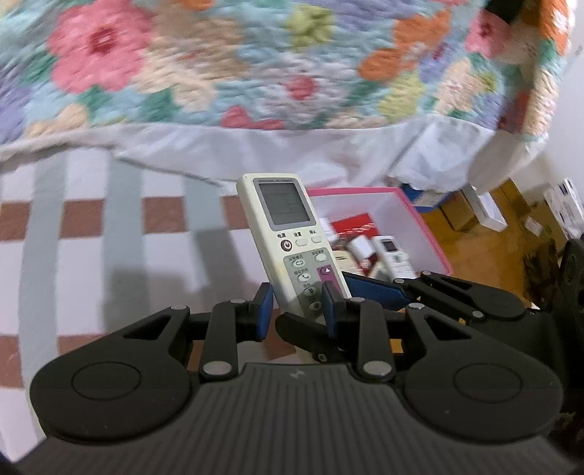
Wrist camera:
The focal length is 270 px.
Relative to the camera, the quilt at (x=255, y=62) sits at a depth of 318 millimeters.
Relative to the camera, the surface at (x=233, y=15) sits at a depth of 253 millimeters.
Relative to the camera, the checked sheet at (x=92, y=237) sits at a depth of 312 millimeters.
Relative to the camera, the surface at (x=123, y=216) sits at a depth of 355 millimeters.
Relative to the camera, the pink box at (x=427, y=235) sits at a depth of 494 millimeters.
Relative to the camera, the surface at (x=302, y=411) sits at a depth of 48 millimeters.
